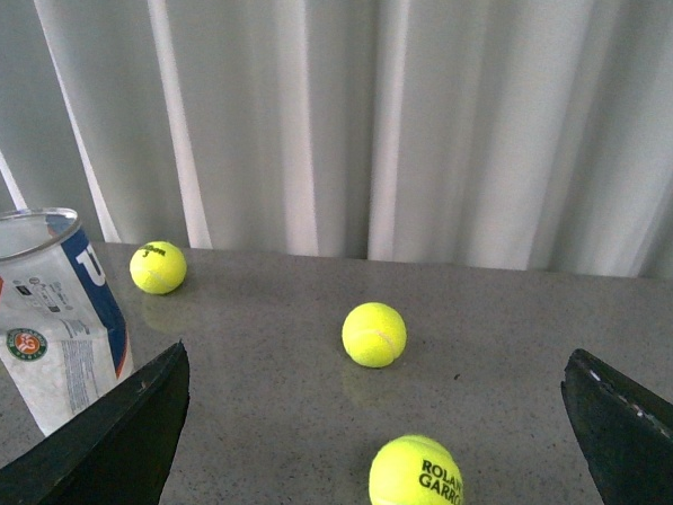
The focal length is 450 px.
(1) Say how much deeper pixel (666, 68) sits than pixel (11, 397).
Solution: Just about 7.1 centimeters.
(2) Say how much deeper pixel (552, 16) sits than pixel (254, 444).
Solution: Just about 9.5 centimeters.
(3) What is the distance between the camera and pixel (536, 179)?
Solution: I'd say 58.3 centimeters.
